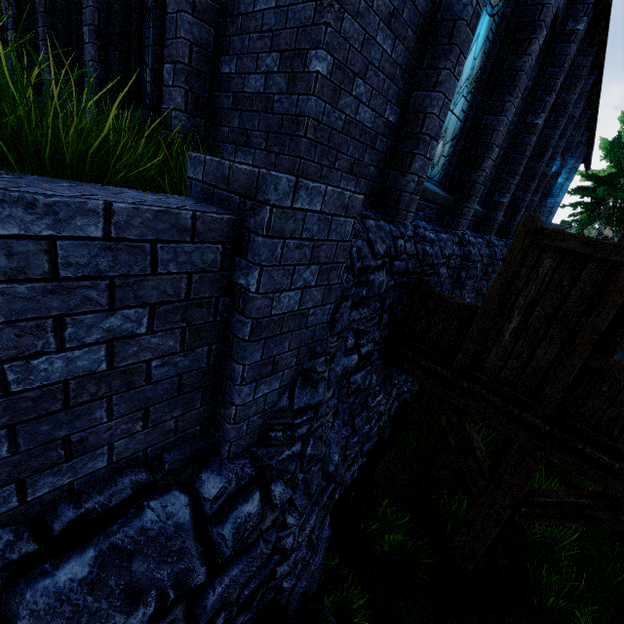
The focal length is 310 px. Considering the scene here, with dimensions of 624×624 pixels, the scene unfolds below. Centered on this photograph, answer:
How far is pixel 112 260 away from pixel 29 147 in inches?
31.3

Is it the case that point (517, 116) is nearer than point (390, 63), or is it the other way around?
point (390, 63)

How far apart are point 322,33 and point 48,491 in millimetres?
4117

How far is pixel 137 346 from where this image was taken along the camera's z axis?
1.85 metres

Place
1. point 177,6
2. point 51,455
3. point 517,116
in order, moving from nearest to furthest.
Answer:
point 51,455 < point 177,6 < point 517,116

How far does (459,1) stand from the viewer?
366 centimetres

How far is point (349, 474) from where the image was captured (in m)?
4.82

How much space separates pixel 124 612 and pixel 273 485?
128 centimetres

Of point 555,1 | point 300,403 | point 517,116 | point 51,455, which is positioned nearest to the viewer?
point 51,455

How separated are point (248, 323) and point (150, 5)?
573 cm

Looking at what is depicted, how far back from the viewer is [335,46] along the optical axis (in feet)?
9.87

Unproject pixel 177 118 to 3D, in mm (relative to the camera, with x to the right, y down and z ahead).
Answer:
(-1667, -2406, 3879)

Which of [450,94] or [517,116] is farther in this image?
[517,116]

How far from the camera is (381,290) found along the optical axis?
425 cm

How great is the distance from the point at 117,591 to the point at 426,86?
18.7ft

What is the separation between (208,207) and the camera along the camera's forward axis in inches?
78.0

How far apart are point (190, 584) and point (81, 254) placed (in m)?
2.29

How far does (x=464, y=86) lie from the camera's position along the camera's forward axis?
5.33 meters

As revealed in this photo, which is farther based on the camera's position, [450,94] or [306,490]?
[450,94]

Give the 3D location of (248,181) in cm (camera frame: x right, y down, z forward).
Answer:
(-39, -80, 192)

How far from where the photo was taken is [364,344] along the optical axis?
4.31 meters

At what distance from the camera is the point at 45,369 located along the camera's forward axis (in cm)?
154

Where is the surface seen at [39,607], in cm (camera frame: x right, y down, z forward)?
(-140, 152, 161)
